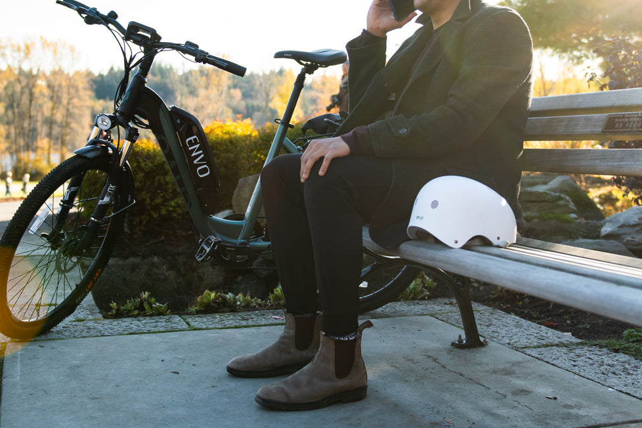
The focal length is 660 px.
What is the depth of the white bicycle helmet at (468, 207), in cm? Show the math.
Opposite edges: (412, 206), (517, 229)
True span ≈ 31.3 cm
Apparent span = √((517 − 412)² + (229 − 206)²) = 107 px
Distance from the camera = focal length × true span / apparent span = 660 × 31.3 / 107 = 193.1 cm
